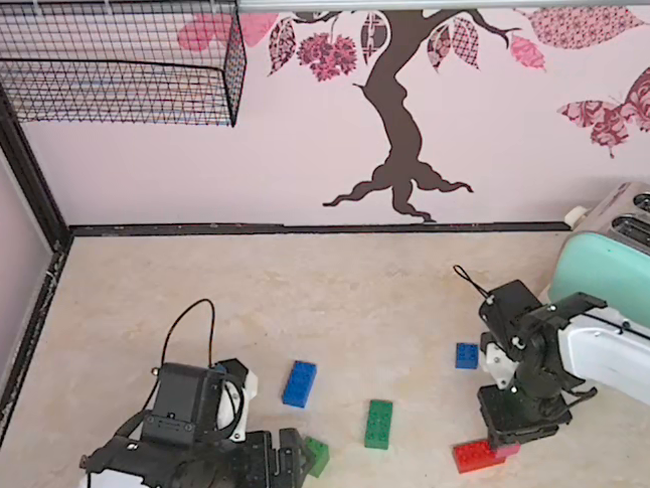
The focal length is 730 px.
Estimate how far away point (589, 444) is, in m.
0.99
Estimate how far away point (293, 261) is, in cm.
120.6
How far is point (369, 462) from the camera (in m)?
0.96
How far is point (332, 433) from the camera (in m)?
0.99
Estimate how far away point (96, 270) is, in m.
1.23
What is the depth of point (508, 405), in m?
0.86
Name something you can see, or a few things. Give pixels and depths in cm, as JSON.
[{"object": "long blue lego brick", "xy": [299, 391], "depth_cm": 101.4}, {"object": "long green lego brick", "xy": [377, 413], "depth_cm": 100.0}]
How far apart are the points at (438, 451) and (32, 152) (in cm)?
76.9
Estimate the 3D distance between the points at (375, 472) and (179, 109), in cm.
52.1
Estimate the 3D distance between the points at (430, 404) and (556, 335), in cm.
35.2
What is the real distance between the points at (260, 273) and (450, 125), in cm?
38.3
